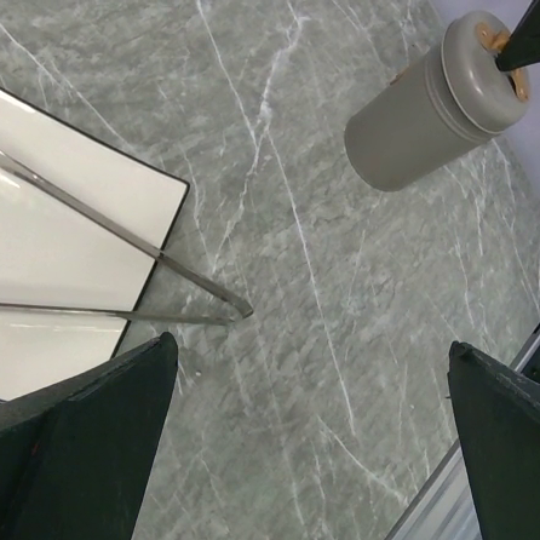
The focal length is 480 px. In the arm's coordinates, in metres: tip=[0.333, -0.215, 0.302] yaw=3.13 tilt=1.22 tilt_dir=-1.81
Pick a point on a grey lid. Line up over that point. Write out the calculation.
Grey lid: pixel (483, 93)
Where the gripper would land: (139, 395)
Gap right in the picture ≈ 0.228 m
Gap up in the picture ≈ 0.264 m
Picture right, in the arm's axes = (cos(yaw), sin(yaw)) = (cos(3.13), sin(3.13)) = (-1.000, 0.012)
Picture up, in the arm's axes = (-sin(yaw), cos(yaw)) = (-0.012, -1.000)
Move = gap right · picture right + gap up · picture up = 0.228 · (-1.000, 0.012) + 0.264 · (-0.012, -1.000) = (-0.231, -0.261) m
Goal = tip + move = (0.333, -0.215) + (-0.231, -0.261) = (0.102, -0.476) m
Length of the move = √((-0.231)² + (-0.261)²) = 0.349 m
Already lined up (within 0.02 m)? 0.349 ≥ 0.02, so no
